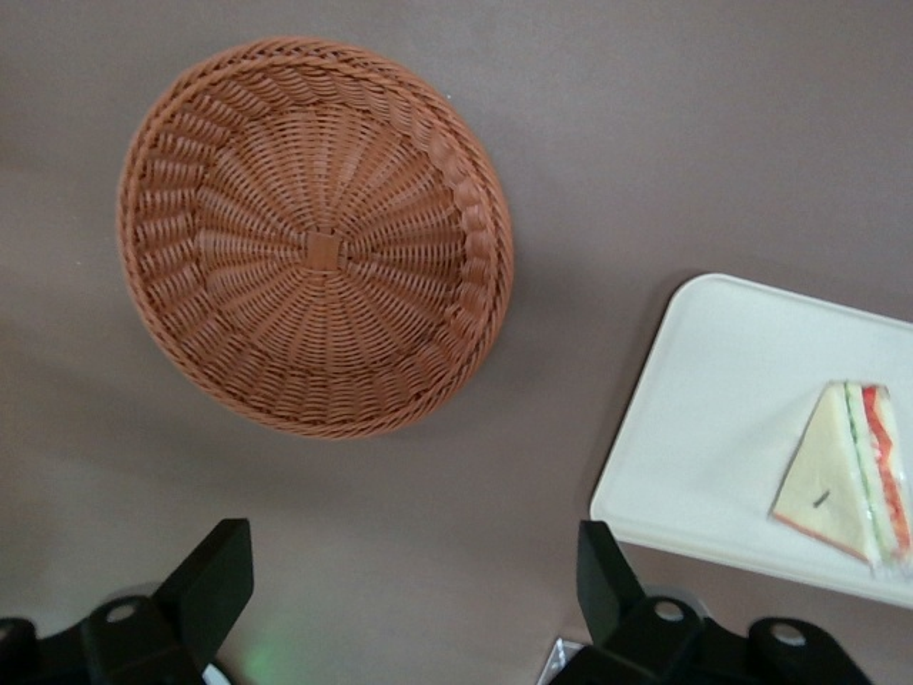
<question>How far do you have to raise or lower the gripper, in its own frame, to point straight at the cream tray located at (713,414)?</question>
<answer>Down 59 mm</answer>
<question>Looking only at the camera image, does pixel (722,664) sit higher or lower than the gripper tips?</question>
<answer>Lower</answer>
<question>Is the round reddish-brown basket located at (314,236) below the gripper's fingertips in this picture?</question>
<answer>No</answer>
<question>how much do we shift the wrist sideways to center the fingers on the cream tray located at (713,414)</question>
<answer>Right 240 mm</answer>
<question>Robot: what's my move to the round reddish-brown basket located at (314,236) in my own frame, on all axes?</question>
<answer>Left 103 mm, up 95 mm, forward 298 mm</answer>
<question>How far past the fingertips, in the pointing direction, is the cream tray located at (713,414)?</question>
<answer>~321 mm</answer>
